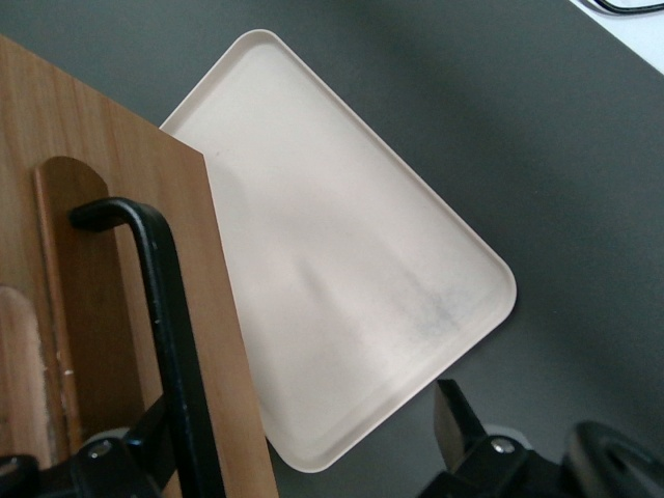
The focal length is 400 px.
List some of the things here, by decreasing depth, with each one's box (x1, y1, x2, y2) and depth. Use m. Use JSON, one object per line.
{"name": "white rectangular tray", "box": [162, 30, 516, 472], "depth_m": 0.377}
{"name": "wooden box with handle", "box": [0, 37, 277, 497], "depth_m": 0.130}

